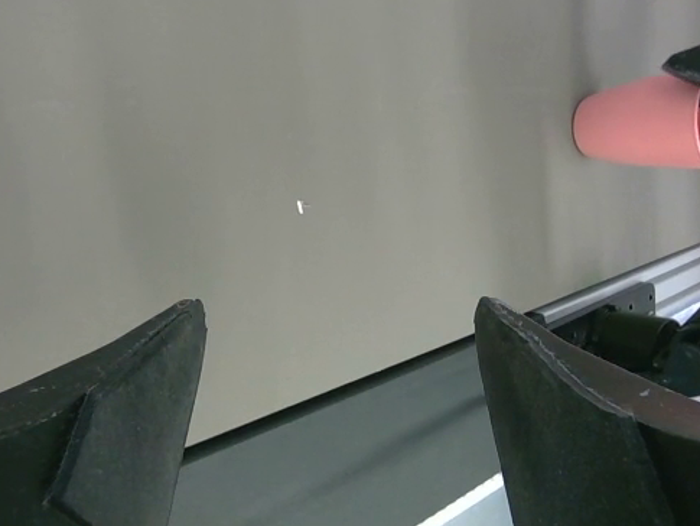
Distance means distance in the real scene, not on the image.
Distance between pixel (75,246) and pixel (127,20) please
Approx. 11.0 centimeters.
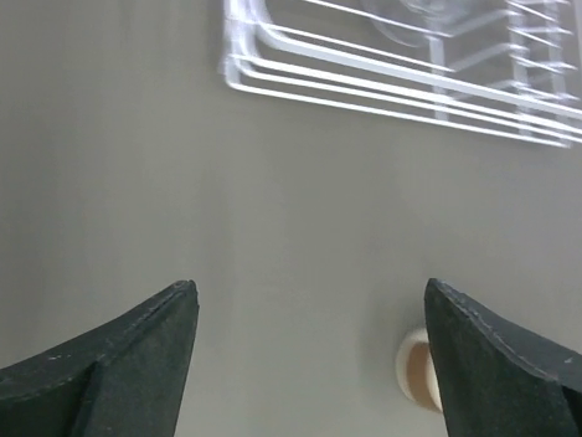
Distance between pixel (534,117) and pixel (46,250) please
Approx. 46.5 centimeters.
